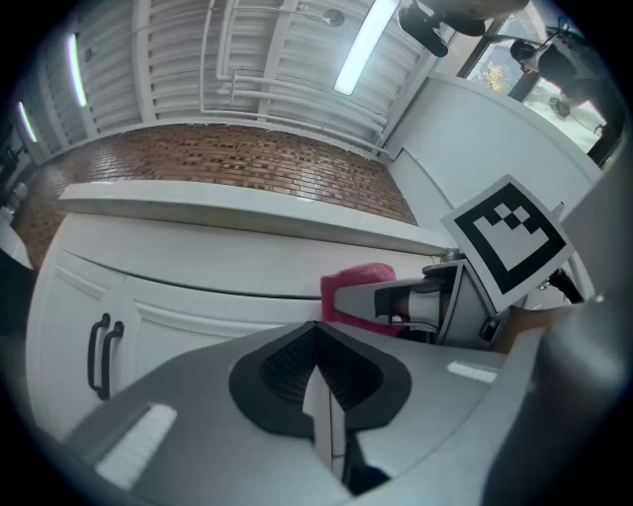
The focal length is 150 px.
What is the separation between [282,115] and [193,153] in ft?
4.136

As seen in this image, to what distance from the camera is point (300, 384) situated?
0.082m

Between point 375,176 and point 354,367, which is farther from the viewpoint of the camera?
point 375,176

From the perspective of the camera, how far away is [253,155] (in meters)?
1.038

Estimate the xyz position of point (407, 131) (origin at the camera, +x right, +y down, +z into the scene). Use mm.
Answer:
(1198, -1573, 1471)

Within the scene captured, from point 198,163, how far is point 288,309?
127.1 cm

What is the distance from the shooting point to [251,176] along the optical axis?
918 millimetres

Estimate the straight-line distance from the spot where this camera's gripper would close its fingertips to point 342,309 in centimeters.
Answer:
3.5

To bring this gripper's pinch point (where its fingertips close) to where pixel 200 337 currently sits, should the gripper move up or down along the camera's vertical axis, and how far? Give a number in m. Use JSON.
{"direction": "down", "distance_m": 0.045}

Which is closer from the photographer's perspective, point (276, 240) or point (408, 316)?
point (408, 316)

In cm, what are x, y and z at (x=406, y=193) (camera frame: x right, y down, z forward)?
(104.1, -67.2, 151.2)

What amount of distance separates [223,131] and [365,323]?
186.3cm

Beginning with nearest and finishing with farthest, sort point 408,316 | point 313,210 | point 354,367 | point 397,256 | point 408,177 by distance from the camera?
point 354,367
point 408,316
point 313,210
point 397,256
point 408,177

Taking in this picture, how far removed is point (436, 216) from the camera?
3.778 ft

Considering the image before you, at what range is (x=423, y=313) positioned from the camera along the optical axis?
8.5 cm

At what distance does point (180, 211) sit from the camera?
16.2 centimetres

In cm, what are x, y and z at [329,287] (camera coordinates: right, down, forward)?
(1.4, 3.9, 16.0)

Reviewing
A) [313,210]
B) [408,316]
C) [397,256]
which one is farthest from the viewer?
[397,256]

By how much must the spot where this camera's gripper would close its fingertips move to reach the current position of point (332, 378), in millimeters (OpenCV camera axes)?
(3, 34, -26)

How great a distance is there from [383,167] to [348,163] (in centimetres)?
70.2

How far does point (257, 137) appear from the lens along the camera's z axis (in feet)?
3.927

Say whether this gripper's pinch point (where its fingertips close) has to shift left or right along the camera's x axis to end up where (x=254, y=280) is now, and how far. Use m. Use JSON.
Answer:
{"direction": "left", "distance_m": 0.087}

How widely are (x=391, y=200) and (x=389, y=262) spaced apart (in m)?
1.415

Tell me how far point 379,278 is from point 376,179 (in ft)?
5.701

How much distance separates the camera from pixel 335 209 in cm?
23.3

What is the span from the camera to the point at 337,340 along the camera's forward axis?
0.079m

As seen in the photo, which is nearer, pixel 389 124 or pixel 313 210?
pixel 313 210
